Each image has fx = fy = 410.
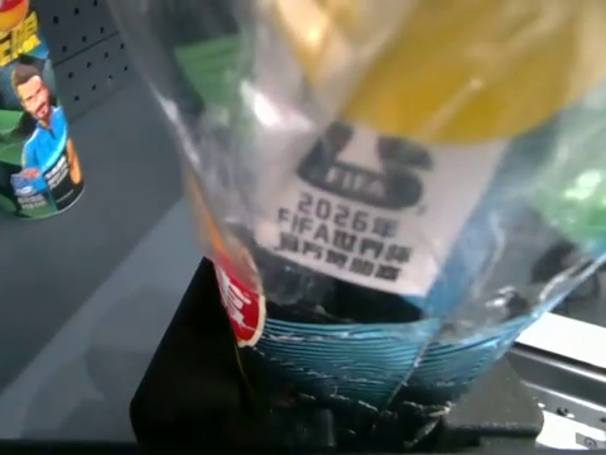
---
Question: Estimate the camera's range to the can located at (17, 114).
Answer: 25.1 cm.

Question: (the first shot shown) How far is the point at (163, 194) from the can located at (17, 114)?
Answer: 12.5 cm.

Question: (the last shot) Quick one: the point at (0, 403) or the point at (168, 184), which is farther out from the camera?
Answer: The point at (168, 184).

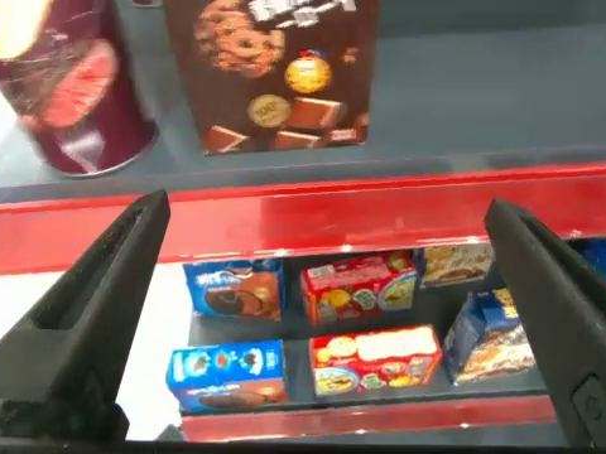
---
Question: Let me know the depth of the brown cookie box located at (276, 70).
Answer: 18.3 cm.

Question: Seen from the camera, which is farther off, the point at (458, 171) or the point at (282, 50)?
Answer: The point at (458, 171).

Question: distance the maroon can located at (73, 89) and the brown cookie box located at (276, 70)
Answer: 9.2 cm.

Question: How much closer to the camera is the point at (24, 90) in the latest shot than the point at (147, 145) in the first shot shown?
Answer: 21.1 cm.

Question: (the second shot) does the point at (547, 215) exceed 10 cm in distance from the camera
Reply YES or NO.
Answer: YES.

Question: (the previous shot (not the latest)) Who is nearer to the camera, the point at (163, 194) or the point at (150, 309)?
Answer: The point at (150, 309).

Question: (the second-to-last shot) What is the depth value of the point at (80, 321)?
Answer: 25.0 cm.

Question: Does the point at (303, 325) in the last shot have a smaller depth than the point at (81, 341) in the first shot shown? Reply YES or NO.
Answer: NO.

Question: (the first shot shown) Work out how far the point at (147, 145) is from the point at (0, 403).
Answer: 25.0 cm.

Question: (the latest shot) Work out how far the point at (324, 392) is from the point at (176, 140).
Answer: 37.5 cm.

